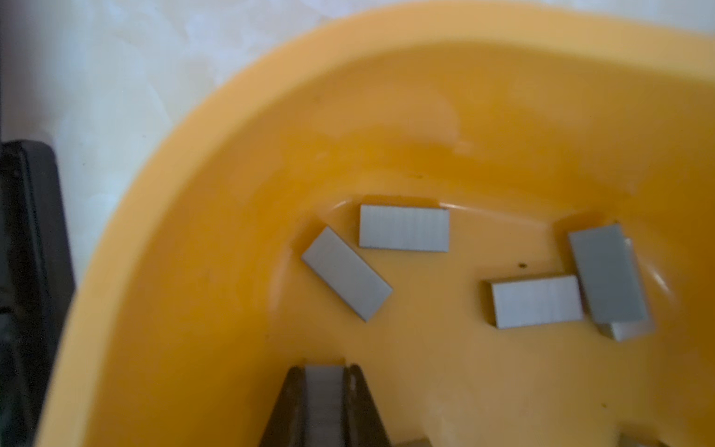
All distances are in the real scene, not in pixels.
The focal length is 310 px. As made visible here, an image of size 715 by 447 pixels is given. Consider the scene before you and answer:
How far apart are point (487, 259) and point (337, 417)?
64 mm

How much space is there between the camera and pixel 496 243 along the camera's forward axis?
10.6 cm

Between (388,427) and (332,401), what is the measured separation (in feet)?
0.070

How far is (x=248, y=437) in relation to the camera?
0.297 feet

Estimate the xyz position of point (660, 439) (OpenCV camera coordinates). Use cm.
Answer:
(9.3, 6.2, 11.2)

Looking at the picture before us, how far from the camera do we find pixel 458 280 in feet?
0.342

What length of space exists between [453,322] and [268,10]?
0.113 m

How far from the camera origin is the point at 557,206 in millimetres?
104

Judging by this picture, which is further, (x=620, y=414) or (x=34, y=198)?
(x=620, y=414)

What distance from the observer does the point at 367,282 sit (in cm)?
9.5

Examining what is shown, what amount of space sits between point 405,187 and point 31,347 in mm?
119

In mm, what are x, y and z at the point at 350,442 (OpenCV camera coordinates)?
(-2, 46, 74)

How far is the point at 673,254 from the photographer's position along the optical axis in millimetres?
108

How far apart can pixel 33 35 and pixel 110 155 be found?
47 millimetres

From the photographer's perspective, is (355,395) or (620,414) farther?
(620,414)

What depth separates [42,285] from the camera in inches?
3.36

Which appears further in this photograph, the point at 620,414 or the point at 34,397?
the point at 620,414

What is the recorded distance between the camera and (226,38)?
0.099 meters

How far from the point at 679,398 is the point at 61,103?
0.217 metres

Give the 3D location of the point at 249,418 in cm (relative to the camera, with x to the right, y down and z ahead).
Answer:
(-3.2, 5.3, 9.1)

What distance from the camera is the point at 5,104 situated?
0.090 metres
